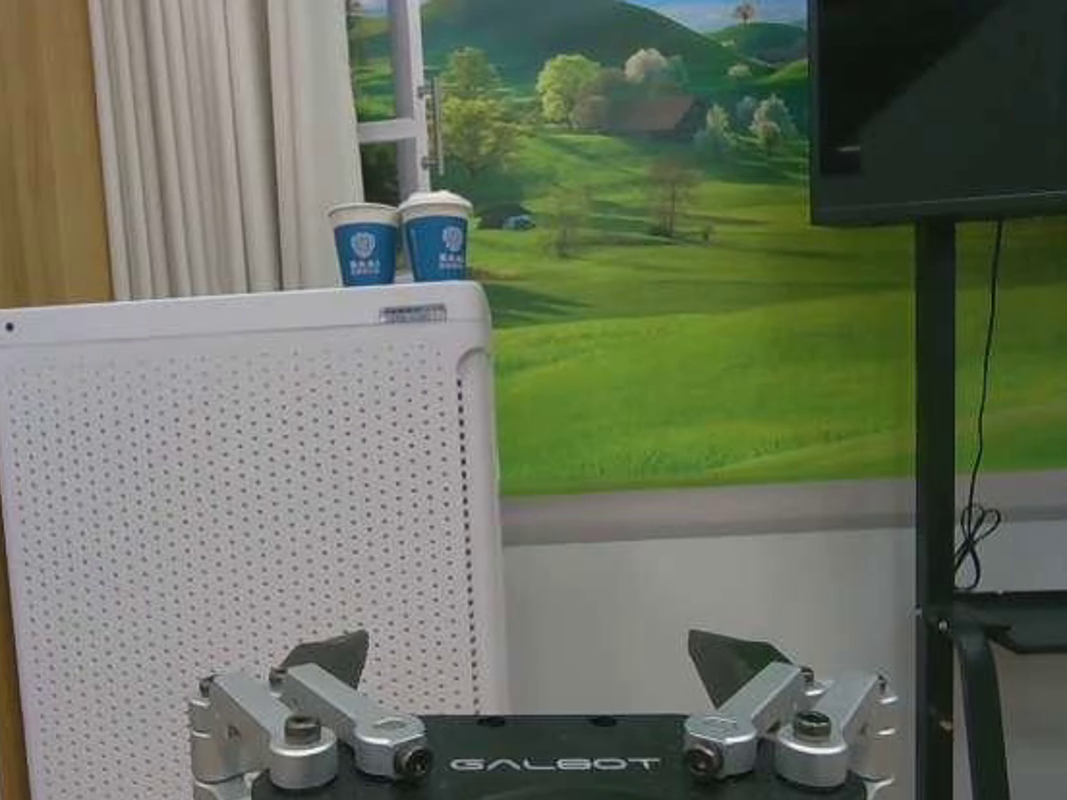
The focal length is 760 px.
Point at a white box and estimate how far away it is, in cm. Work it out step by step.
Position in the image: (238, 580)
Opposite edges: (17, 625), (501, 593)
Span in pixels = sqrt((501 - 17)^2 + (625 - 593)^2) = 485 px
Real span ≈ 54.8 cm
Distance = focal length * real span / span in pixels = 760 * 54.8 / 485 = 85.9 cm
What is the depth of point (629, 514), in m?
1.291
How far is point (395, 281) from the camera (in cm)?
96.1
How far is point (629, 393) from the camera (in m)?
1.272
